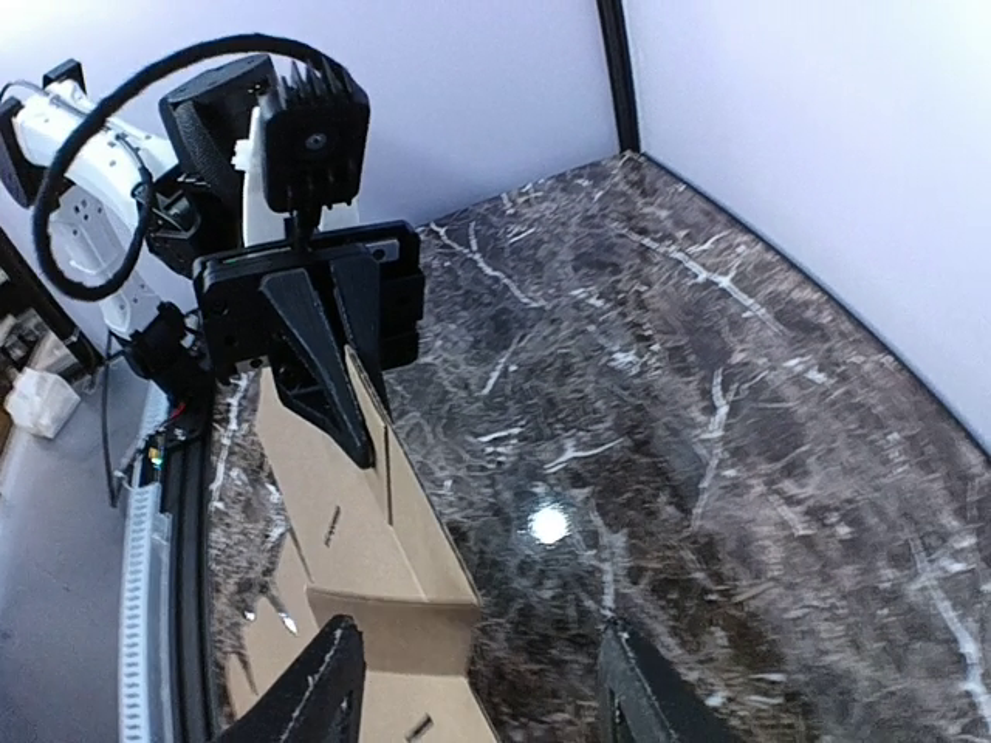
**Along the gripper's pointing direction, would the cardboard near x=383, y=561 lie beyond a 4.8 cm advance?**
Yes.

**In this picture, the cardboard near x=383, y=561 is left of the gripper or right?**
Left.

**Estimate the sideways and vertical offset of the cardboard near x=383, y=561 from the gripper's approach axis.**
3.9 cm to the left, 6.3 cm down.

